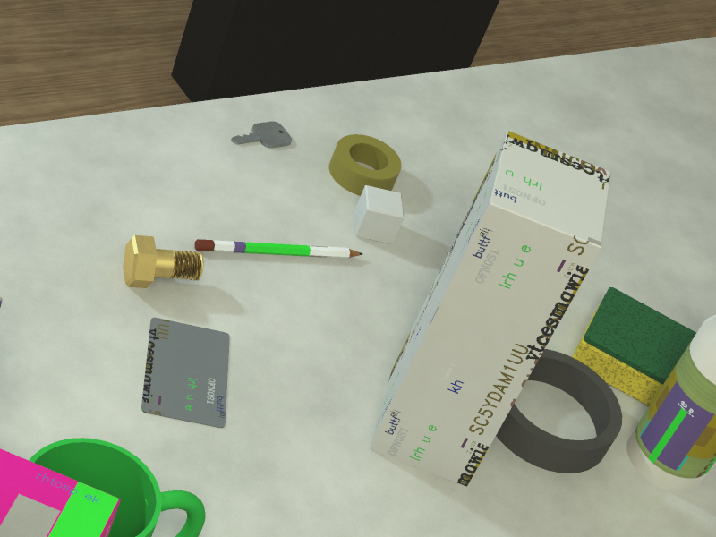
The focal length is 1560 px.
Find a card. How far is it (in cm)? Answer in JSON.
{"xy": [186, 373], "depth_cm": 101.0}
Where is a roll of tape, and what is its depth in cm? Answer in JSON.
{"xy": [368, 156], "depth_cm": 123.7}
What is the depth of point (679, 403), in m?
1.04
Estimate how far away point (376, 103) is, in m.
1.31
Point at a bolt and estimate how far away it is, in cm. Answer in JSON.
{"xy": [157, 263], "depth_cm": 104.6}
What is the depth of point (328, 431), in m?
1.01
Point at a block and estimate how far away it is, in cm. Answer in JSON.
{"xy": [379, 215], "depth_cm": 115.6}
